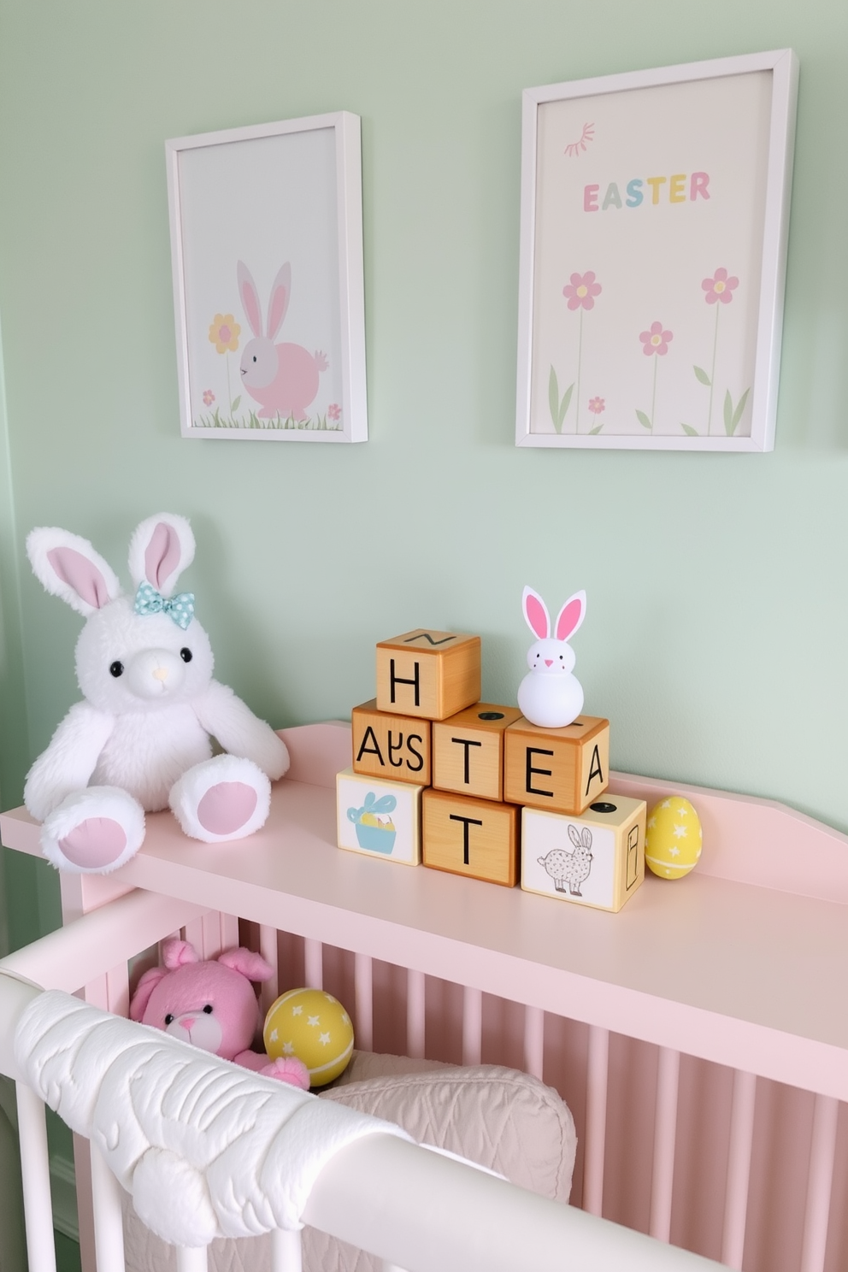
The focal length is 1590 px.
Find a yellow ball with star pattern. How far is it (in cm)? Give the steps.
Pixel: (310, 1033)
Edges: (276, 998), (346, 1068)
Span in the image = √((346 - 276)² + (1068 - 998)²) = 99 px
Actual span ≈ 9.1 cm
Depth = focal length · actual span / span in the image = 1590 · 9.1 / 99 = 146.2 cm
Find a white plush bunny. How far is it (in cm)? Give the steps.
Pixel: (141, 711)
Edges: (136, 851), (138, 526)
Span in the image = √((138 - 136)² + (851 - 526)²) = 325 px
Actual span ≈ 30.2 cm
Depth = focal length · actual span / span in the image = 1590 · 30.2 / 325 = 147.7 cm
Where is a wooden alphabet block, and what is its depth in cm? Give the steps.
Pixel: (585, 852)
Edges: (521, 862), (644, 844)
Span in the image = √((644 - 521)² + (862 - 844)²) = 124 px
Actual span ≈ 10.0 cm
Depth = focal length · actual span / span in the image = 1590 · 10.0 / 124 = 128.2 cm
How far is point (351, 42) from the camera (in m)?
1.40
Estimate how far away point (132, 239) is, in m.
1.57
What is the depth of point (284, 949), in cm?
163.0
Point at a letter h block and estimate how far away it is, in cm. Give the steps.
Pixel: (427, 673)
Edges: (376, 680), (479, 665)
Span in the image = √((479 - 376)² + (680 - 665)²) = 104 px
Actual span ≈ 8.9 cm
Depth = focal length · actual span / span in the image = 1590 · 8.9 / 104 = 136.1 cm
